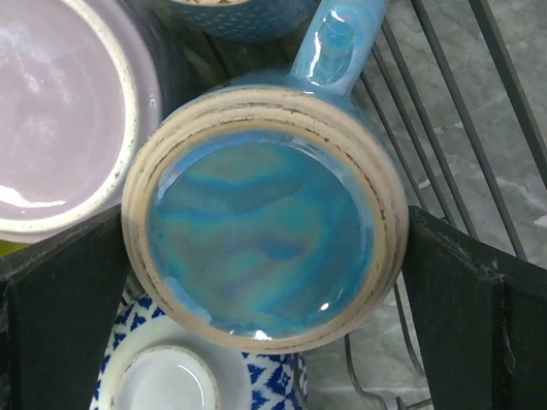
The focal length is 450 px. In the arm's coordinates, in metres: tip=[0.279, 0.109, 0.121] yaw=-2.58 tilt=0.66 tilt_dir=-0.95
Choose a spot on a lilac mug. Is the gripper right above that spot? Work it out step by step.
Lilac mug: at (11, 92)
Where the gripper would land: (265, 216)
Error right in the picture ≈ -0.085 m
Error up in the picture ≈ 0.042 m
Picture right, in the arm's axes = (cos(yaw), sin(yaw)) = (cos(-2.58), sin(-2.58)) = (-0.846, -0.533)
Picture up, in the arm's axes = (-sin(yaw), cos(yaw)) = (0.533, -0.846)
Move = error right × picture right + error up × picture up = -0.085 × (-0.846, -0.533) + 0.042 × (0.533, -0.846) = (0.094, 0.010) m
Goal = tip + move = (0.279, 0.109) + (0.094, 0.010) = (0.373, 0.119) m
Length of the move = √(0.094² + 0.010²) = 0.095 m
Lined up (within 0.02 m)? 0.095 ≥ 0.02, so no
